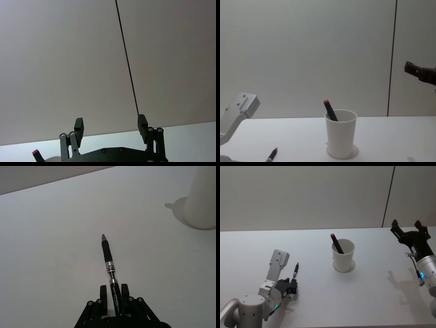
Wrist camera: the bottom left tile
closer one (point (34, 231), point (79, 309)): Point (79, 309)
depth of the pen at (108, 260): 19.9 cm
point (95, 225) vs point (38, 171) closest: Point (95, 225)
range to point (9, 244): 23.5 cm
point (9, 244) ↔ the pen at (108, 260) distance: 18.2 cm
